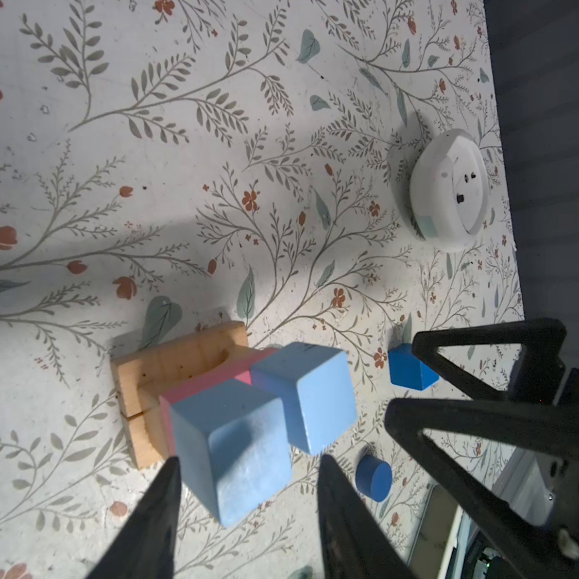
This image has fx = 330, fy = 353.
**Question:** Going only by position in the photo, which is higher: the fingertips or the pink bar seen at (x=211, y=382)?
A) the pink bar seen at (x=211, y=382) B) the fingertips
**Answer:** A) the pink bar seen at (x=211, y=382)

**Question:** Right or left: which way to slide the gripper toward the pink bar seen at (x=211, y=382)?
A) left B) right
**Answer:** A) left

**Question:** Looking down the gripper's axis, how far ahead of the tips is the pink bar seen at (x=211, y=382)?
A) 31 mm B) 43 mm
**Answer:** B) 43 mm

